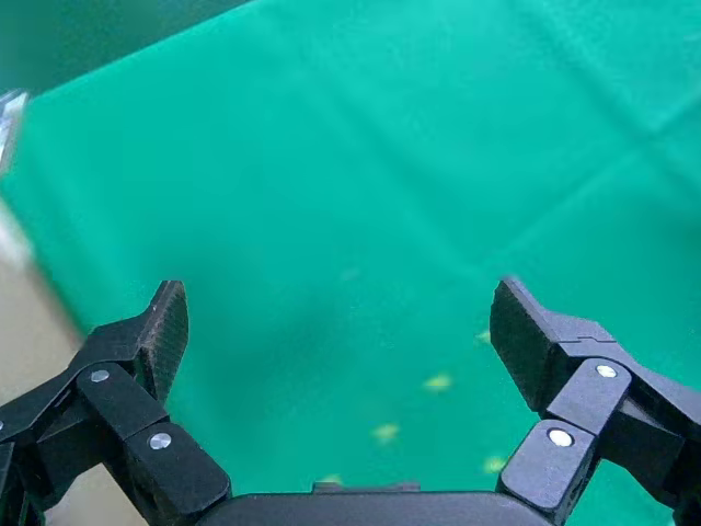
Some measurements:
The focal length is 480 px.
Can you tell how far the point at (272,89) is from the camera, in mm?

412 mm.

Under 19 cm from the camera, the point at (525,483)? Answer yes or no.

Yes.

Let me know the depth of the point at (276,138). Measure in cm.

40.5 cm.

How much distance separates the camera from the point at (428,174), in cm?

44.3 cm.

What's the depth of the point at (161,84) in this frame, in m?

0.385 m.

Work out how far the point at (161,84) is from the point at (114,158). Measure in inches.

3.0 in.

